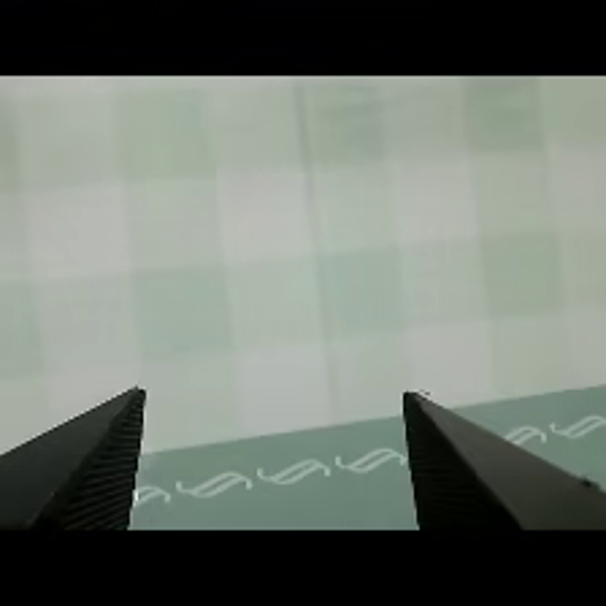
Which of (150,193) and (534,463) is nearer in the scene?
(534,463)

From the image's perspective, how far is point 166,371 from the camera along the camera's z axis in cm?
27.5

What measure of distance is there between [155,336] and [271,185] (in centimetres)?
8.2

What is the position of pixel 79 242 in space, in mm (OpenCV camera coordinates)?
(-83, -29, 268)

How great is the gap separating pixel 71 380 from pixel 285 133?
138mm

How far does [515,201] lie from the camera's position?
299mm

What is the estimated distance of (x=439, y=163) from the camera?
292 mm

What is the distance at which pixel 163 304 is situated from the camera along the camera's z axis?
274mm

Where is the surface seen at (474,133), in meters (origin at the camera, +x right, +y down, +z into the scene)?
(0.087, -0.081, 0.294)

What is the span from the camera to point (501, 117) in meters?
0.295

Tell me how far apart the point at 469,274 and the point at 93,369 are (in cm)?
17.1

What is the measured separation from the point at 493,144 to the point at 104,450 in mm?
252

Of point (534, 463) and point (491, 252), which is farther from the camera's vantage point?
point (491, 252)

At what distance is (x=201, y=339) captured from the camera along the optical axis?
0.908ft

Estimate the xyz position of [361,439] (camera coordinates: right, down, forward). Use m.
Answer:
(0.035, 0.056, 0.290)

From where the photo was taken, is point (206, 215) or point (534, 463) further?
point (206, 215)

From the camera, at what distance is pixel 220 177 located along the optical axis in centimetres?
27.6

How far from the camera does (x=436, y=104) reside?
11.41 inches

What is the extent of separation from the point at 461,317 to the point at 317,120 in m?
0.110

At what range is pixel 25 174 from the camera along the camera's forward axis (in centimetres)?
26.4

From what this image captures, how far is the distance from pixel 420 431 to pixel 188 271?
0.590 ft
